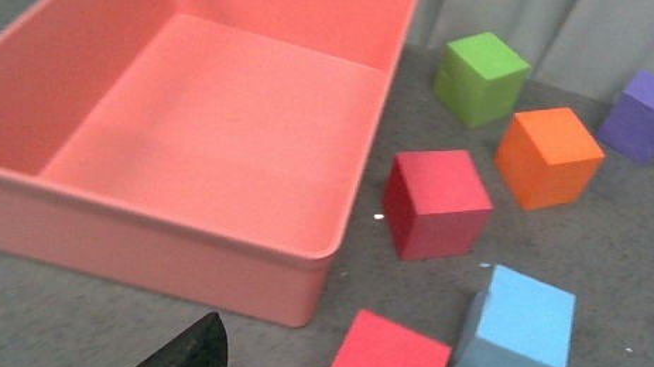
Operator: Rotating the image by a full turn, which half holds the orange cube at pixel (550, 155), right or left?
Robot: right
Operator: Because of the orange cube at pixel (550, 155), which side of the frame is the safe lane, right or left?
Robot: left
